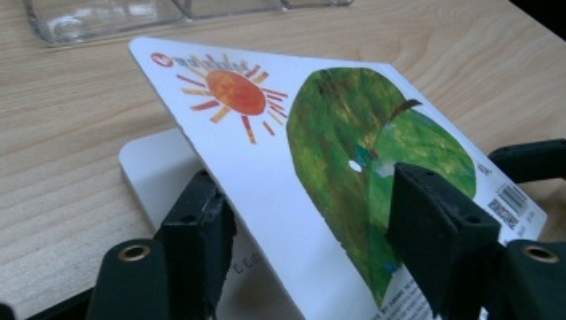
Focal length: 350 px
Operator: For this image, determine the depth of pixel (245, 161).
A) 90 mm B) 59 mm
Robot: A)
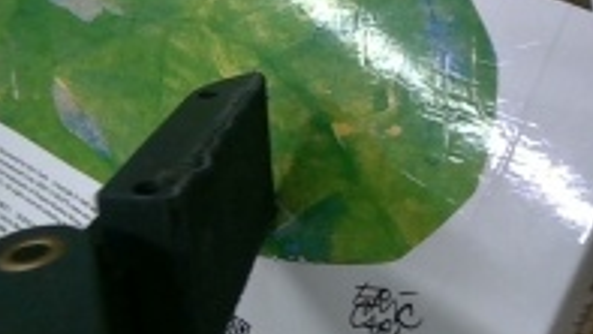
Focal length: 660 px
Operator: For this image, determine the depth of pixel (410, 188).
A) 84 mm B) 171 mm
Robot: A)
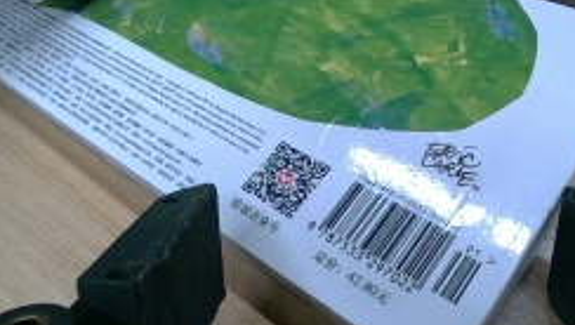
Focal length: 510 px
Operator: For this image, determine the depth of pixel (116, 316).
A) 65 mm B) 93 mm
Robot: A)
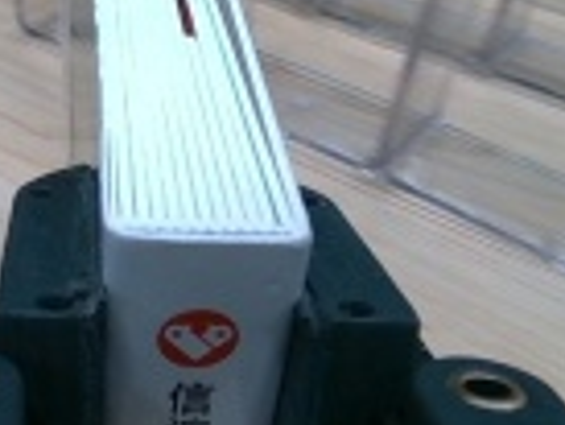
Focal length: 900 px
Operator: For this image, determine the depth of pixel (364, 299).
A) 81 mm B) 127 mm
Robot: A)
